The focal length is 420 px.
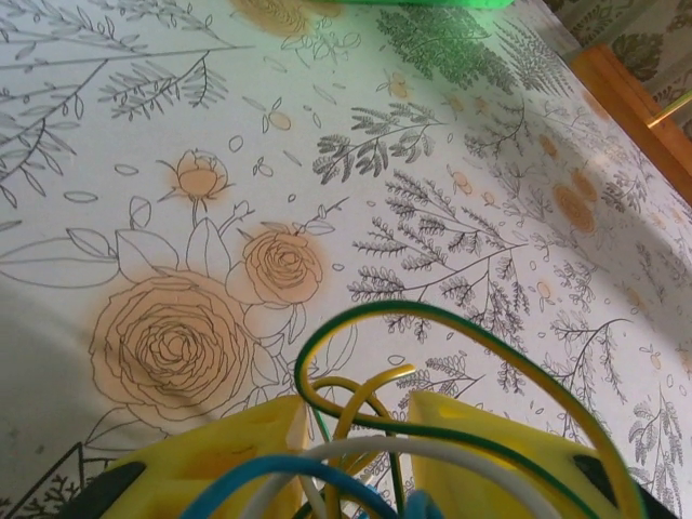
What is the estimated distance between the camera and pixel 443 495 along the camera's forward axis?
0.062 meters

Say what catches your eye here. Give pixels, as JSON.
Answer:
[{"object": "green-and-yellow cable", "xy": [434, 314]}]

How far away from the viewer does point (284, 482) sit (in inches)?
2.72

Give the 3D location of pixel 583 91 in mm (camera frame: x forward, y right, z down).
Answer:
(426, 239, -173)

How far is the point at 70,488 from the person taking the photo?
0.083 meters

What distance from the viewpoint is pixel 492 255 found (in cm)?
19.9

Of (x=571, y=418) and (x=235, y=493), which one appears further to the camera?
(x=571, y=418)

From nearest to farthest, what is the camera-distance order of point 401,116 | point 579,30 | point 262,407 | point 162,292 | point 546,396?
point 262,407 → point 162,292 → point 546,396 → point 401,116 → point 579,30

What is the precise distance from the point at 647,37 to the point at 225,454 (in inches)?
26.99

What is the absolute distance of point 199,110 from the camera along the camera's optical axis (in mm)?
147

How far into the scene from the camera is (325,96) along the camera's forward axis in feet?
0.623

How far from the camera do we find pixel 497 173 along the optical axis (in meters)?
0.241

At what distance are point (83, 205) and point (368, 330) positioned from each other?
90 millimetres

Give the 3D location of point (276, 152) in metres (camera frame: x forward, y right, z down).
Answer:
(0.157, -0.027, -0.040)

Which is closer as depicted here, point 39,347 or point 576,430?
point 39,347

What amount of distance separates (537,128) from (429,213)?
0.579 feet

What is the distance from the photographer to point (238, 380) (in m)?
0.110

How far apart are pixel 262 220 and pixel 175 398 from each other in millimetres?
62
